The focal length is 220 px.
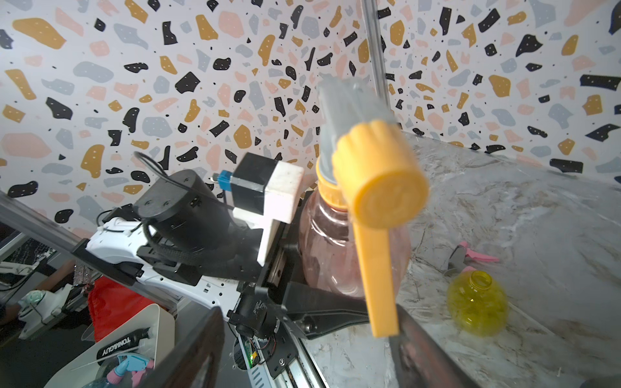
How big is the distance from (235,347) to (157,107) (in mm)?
586

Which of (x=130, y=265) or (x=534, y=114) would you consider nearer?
(x=130, y=265)

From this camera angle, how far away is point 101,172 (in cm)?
51.7

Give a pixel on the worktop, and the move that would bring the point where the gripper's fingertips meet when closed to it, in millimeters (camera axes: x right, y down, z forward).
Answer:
(537,214), offset (519, -5, 391)

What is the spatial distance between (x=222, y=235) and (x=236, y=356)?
0.459 m

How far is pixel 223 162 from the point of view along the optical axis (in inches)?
25.99

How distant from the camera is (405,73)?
0.737m

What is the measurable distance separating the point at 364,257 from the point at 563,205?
687 millimetres

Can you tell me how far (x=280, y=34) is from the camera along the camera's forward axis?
60.9 cm

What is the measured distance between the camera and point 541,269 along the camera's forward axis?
0.421 meters

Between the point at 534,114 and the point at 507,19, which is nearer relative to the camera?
the point at 507,19

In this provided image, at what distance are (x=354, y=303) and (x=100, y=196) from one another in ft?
2.166

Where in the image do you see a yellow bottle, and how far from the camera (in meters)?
(476, 306), 0.347 meters

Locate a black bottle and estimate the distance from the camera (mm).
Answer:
(117, 347), 607 mm

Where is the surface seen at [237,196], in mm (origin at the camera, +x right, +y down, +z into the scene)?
(-48, 3, 151)

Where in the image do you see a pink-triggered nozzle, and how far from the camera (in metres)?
(481, 258), 0.457 metres

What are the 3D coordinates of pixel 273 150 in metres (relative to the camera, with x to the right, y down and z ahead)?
(-0.108, -0.131, 0.730)

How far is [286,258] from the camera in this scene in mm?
189

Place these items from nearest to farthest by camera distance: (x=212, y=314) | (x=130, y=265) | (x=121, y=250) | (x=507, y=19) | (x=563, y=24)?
(x=212, y=314)
(x=121, y=250)
(x=130, y=265)
(x=563, y=24)
(x=507, y=19)

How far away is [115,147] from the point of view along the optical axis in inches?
20.33

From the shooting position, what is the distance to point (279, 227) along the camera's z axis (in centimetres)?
18.6
